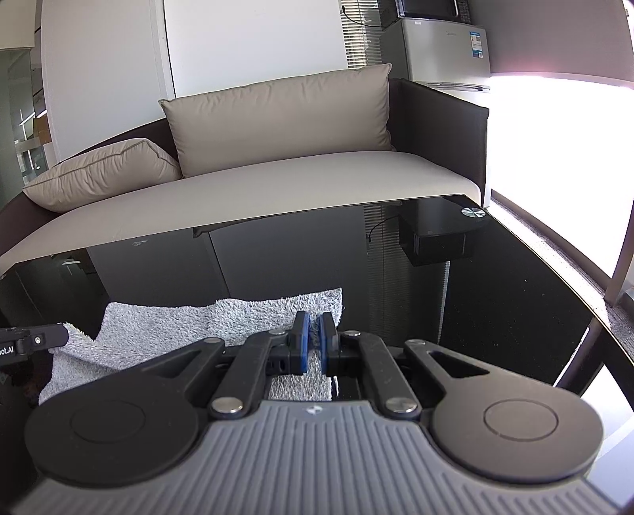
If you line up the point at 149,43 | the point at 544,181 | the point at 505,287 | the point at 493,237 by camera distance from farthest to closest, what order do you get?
the point at 149,43, the point at 544,181, the point at 493,237, the point at 505,287

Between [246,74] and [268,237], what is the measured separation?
1.23 metres

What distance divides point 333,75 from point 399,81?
0.30 metres

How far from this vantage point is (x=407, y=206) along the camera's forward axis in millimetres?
445

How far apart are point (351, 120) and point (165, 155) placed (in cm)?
81.9

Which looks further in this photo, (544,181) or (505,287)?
(544,181)

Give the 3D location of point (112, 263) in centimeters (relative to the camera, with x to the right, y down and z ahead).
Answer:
(-34.8, 2.0, 42.2)

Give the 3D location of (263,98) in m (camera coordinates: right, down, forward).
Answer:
(-0.197, -0.596, 1.027)

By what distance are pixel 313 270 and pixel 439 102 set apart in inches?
30.80

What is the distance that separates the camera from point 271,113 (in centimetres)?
103.8

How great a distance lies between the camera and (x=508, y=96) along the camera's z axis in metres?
1.05

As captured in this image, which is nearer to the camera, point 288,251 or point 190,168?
point 288,251

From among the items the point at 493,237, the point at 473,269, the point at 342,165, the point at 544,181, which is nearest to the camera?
the point at 473,269

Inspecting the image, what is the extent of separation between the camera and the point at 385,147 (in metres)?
1.15

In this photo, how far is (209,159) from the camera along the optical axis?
3.708 ft

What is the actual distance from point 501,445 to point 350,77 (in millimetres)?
1220

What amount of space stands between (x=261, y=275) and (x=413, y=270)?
16.5 cm

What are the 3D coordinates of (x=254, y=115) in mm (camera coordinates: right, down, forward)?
(-233, -527, 1042)

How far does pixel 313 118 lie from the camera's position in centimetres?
104.9

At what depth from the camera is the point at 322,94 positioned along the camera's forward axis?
101.7 cm

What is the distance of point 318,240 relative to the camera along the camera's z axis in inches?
15.07

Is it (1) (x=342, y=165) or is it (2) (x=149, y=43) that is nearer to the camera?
(1) (x=342, y=165)

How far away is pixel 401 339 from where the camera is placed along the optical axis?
0.21 m
